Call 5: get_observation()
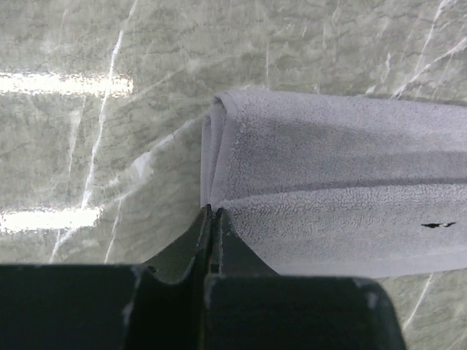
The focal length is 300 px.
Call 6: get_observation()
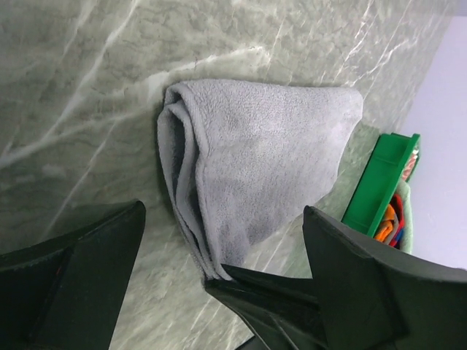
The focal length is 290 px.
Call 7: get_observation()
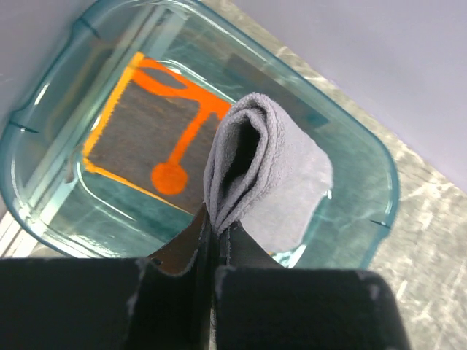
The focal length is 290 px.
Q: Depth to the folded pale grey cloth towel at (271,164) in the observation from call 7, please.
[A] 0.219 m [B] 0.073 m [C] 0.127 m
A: [C]
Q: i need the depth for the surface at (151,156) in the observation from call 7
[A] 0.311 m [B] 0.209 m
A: [A]
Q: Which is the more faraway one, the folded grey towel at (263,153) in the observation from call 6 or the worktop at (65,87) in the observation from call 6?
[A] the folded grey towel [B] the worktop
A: [A]
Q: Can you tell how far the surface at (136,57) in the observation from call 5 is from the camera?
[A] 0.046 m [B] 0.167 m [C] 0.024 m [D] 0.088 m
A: [B]
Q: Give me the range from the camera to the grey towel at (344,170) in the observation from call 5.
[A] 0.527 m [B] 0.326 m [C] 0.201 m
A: [C]
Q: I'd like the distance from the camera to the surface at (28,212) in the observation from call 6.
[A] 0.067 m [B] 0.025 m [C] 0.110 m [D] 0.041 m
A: [C]
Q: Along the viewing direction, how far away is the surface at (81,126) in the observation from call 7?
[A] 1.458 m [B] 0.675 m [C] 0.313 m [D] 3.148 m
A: [C]
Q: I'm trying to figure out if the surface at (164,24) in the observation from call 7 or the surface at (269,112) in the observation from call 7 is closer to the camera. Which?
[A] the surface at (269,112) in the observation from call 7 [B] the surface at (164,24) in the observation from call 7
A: [A]
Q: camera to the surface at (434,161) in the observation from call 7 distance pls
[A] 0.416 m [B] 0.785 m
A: [A]
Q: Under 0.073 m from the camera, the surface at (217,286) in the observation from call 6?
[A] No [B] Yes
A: [A]
